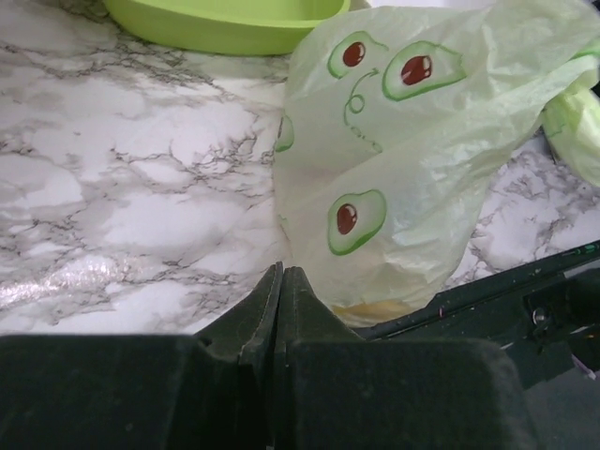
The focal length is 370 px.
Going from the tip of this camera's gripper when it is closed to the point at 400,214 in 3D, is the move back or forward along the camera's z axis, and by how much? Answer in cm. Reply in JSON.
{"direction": "forward", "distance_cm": 7.9}

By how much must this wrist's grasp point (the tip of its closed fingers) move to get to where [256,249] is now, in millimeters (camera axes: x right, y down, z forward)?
(-41, 2, 232)

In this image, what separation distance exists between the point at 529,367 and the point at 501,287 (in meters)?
0.110

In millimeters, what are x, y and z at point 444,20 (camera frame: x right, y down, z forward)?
(95, -139, 241)

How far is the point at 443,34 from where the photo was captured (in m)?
0.236

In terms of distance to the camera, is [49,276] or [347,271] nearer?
[347,271]

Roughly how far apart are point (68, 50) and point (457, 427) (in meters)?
0.450

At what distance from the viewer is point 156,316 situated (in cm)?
32.9

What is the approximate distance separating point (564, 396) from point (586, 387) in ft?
0.160

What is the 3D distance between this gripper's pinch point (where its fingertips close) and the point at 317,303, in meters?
0.049

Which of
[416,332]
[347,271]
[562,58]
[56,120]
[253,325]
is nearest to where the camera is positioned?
[253,325]

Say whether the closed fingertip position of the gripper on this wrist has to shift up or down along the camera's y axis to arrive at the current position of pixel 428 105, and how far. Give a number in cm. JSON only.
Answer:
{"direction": "up", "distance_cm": 9.7}

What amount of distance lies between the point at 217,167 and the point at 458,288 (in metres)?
0.337

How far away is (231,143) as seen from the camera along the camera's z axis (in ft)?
1.309

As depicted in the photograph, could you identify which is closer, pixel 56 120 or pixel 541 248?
pixel 56 120

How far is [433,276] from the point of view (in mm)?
246

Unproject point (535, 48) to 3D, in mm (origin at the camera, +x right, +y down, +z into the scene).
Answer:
(128, -100, 200)

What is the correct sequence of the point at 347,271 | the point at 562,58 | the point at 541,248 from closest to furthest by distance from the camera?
1. the point at 562,58
2. the point at 347,271
3. the point at 541,248

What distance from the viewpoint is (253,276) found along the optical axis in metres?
0.373

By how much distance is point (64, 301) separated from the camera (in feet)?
1.000

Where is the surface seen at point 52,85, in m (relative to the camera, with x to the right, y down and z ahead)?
(-0.236, -0.136, 0.343)

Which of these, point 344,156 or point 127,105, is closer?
point 344,156

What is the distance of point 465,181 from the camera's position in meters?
0.226

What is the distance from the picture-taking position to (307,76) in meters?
0.329

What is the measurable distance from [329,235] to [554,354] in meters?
0.440

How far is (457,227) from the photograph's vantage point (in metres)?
0.236

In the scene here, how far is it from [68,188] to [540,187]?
656mm
